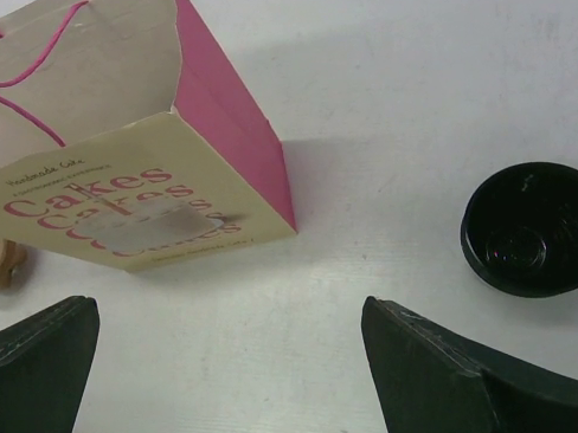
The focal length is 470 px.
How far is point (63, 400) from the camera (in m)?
0.122
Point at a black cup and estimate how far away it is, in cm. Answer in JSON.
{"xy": [537, 221], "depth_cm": 35.0}
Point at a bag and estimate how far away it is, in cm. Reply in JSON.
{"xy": [166, 170], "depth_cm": 31.1}
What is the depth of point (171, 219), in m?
0.398
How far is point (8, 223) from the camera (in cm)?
36.4
